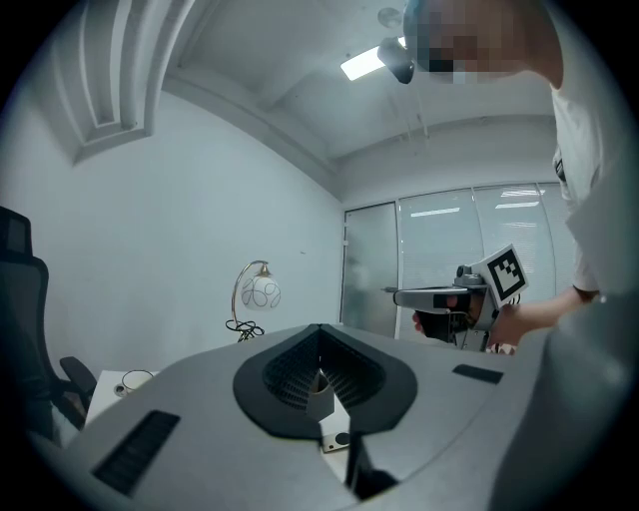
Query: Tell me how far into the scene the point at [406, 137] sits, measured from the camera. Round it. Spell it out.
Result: Two hundred centimetres.
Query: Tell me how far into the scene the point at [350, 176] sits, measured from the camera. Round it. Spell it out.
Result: Two hundred sixty-eight centimetres.
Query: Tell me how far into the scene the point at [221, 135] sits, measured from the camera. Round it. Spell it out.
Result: One hundred four centimetres.
